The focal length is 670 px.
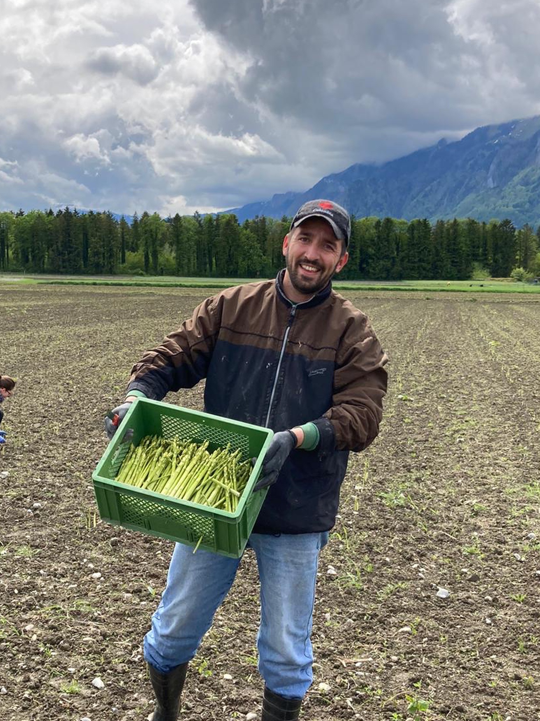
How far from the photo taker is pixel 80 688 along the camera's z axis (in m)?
4.39

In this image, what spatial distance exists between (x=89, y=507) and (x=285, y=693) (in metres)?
5.11

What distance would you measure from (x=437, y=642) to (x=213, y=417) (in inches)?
133

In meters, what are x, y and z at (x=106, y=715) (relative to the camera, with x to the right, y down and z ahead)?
(-1.06, 2.30, 4.12)

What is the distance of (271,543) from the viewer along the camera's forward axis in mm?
3360

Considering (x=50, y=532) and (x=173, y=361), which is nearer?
(x=173, y=361)

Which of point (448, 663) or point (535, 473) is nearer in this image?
point (448, 663)

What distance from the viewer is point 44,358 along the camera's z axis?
64.9 ft

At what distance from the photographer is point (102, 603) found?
18.3ft

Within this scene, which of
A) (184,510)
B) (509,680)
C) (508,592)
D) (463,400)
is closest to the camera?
(184,510)

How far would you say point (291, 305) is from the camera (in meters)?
3.48

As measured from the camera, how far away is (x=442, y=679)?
190 inches

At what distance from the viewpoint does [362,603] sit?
5.94 meters

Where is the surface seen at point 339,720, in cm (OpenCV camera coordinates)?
(47, 240, 431)

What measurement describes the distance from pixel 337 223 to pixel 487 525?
226 inches

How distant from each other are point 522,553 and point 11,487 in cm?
624

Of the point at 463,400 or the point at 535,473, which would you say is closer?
the point at 535,473

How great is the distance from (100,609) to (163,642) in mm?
2244

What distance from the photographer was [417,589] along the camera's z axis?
20.6ft

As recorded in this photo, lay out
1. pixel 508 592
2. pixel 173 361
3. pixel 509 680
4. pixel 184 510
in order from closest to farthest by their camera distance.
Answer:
pixel 184 510
pixel 173 361
pixel 509 680
pixel 508 592

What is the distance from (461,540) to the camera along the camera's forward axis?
751 centimetres

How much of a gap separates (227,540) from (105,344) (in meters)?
21.5

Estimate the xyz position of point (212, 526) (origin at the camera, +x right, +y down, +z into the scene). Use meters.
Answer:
(-0.26, 0.75, 2.95)
